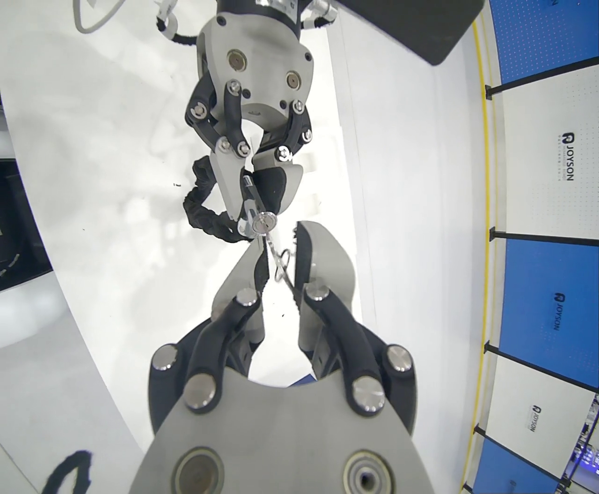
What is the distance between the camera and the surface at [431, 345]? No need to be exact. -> Approx. 205 centimetres.
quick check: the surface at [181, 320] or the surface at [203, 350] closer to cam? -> The surface at [203, 350].
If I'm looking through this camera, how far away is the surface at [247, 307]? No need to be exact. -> Approx. 8 centimetres.
